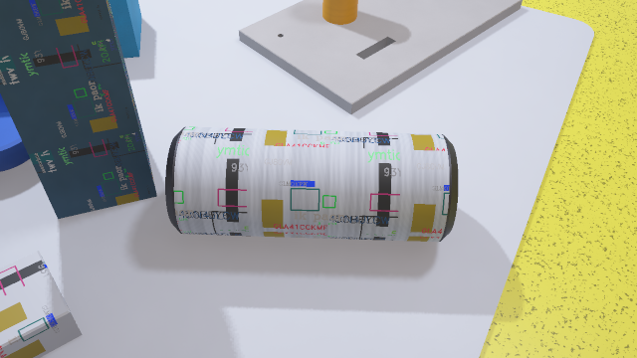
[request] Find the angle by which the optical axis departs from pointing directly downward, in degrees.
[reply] 44
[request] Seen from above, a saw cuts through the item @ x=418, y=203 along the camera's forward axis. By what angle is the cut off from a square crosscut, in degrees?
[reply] 1
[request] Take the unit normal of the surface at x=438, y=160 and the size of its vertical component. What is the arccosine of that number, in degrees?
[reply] 15
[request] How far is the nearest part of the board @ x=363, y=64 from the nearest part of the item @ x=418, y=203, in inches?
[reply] 2.4
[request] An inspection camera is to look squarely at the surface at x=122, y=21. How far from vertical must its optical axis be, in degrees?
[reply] 90
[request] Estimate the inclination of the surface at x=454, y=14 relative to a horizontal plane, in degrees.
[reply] 0
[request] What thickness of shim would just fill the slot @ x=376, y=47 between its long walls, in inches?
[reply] 0.3
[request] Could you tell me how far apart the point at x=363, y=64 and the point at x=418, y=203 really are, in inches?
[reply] 6.1
